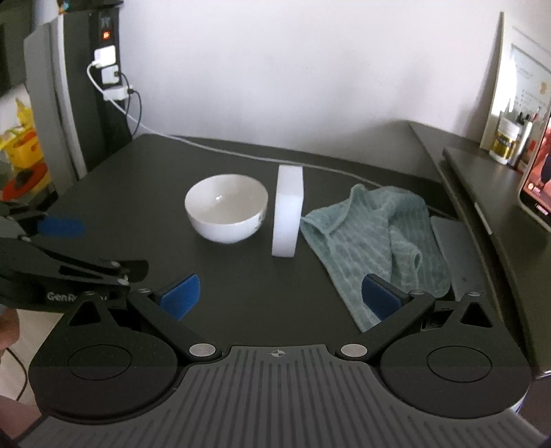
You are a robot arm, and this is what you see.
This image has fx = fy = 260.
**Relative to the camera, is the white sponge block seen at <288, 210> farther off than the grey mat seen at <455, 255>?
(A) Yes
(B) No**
(B) No

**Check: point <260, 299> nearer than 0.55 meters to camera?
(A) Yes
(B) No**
(A) Yes

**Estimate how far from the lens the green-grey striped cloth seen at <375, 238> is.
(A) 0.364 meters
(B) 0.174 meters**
(A) 0.364 meters

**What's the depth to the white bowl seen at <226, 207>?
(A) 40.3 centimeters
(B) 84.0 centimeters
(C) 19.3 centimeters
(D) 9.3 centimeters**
(A) 40.3 centimeters

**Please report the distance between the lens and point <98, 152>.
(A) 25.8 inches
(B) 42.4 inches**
(A) 25.8 inches

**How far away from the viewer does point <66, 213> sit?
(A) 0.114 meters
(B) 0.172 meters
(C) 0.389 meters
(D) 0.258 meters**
(C) 0.389 meters

